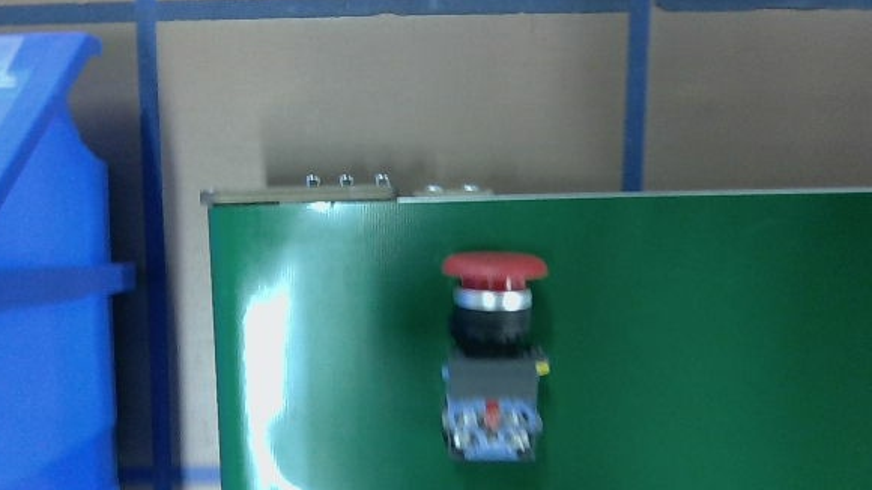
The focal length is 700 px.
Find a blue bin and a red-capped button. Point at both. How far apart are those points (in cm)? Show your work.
Blue bin: pixel (24, 278), depth ≈ 26.2 cm
Red-capped button: pixel (483, 271), depth ≈ 27.4 cm
Difference across the image ≈ 17.4 cm
Depth difference = 27.4 - 26.2 = 1.2 cm
Total distance = √(difference across the image² + depth difference²) = √(17.4² + 1.2²) = 17.4 cm
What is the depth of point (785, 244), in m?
0.28
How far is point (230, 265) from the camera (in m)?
0.29
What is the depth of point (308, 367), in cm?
29.0
